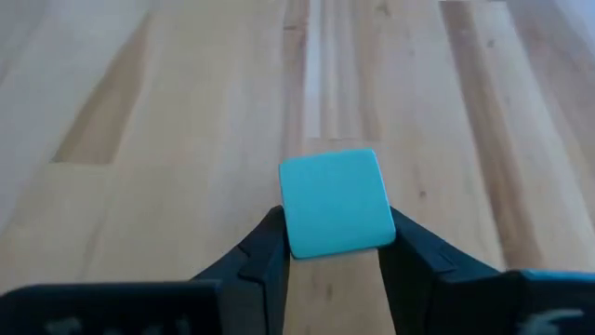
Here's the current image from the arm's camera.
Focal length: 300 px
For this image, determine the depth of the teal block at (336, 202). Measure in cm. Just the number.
8

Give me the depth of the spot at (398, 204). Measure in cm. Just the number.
14

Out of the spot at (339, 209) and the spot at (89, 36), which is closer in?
spot at (339, 209)

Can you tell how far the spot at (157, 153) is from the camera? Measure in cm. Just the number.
15

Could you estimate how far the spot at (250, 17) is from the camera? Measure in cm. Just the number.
20

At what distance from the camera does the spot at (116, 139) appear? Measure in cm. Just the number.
15

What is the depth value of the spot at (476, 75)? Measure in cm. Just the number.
17

